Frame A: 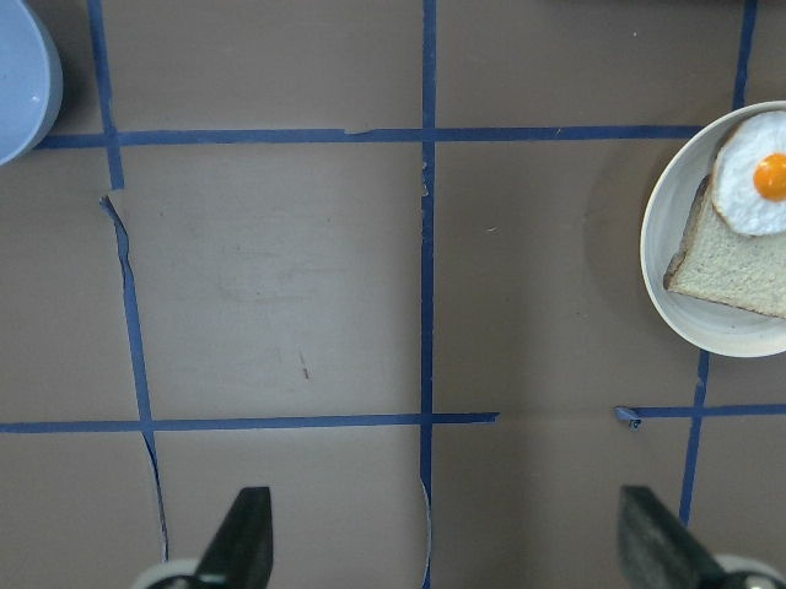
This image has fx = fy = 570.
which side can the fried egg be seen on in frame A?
Right.
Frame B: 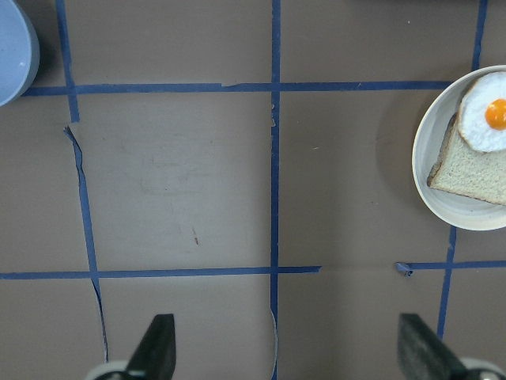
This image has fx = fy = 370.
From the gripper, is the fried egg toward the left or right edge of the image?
Right.
